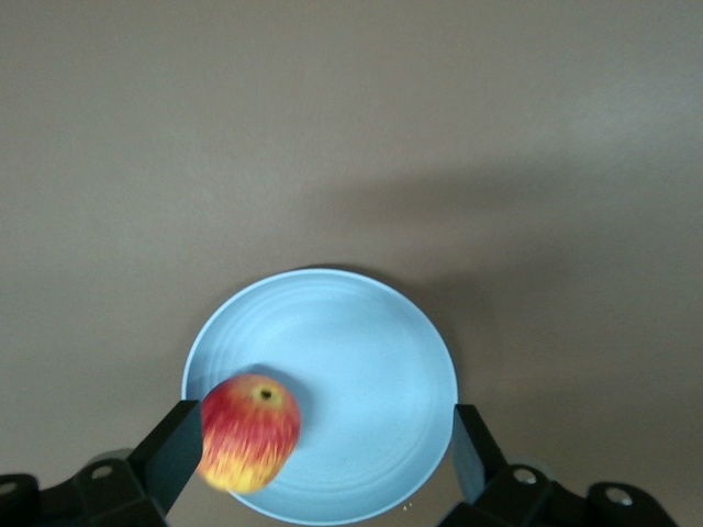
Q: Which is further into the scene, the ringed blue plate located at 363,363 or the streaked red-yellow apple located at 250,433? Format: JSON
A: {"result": "ringed blue plate"}
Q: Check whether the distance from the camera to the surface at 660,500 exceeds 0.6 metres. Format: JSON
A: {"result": false}
